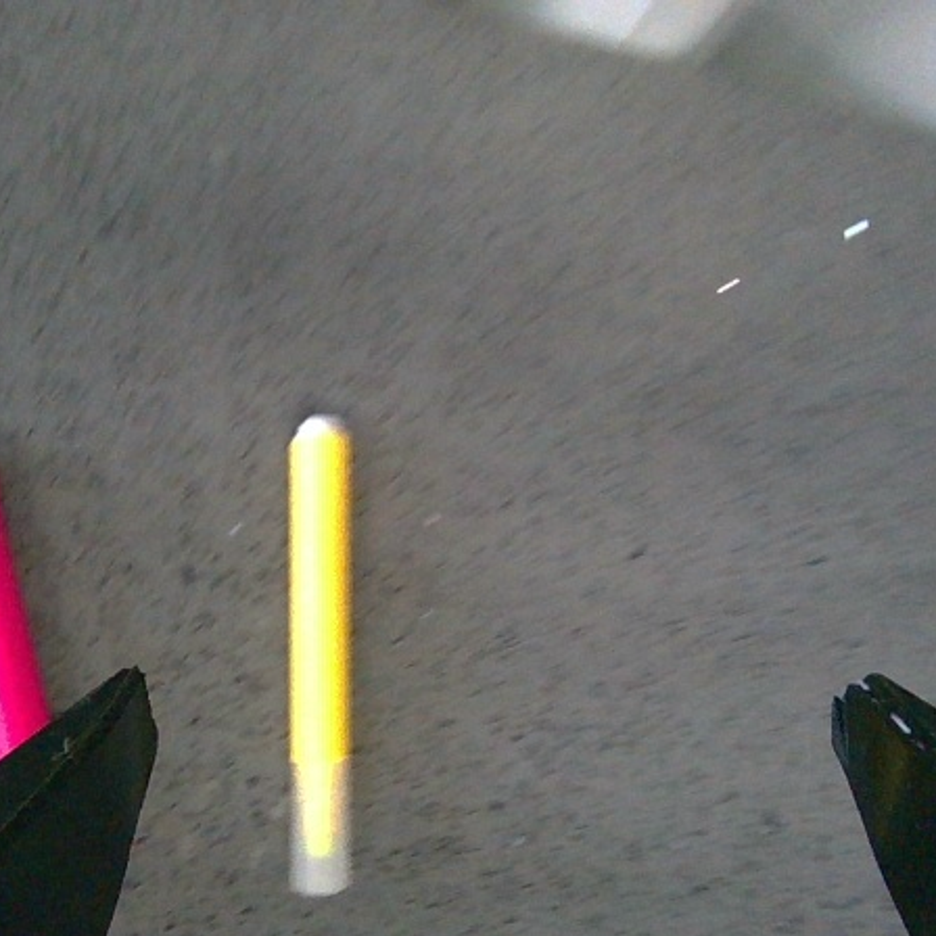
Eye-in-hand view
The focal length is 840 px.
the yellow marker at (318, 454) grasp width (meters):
0.016
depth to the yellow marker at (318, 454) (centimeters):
23.8
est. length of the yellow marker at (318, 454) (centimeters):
13.5
